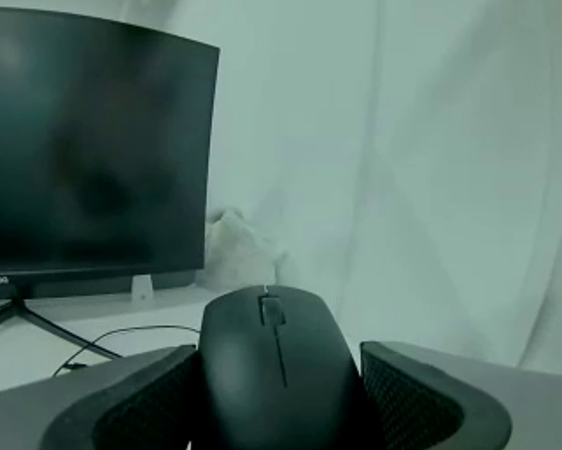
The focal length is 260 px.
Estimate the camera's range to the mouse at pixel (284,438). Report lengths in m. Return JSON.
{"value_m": 0.077}
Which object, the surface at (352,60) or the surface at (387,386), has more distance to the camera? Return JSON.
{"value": "surface at (352,60)"}
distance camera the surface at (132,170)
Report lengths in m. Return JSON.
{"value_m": 0.311}
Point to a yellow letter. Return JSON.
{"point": null}
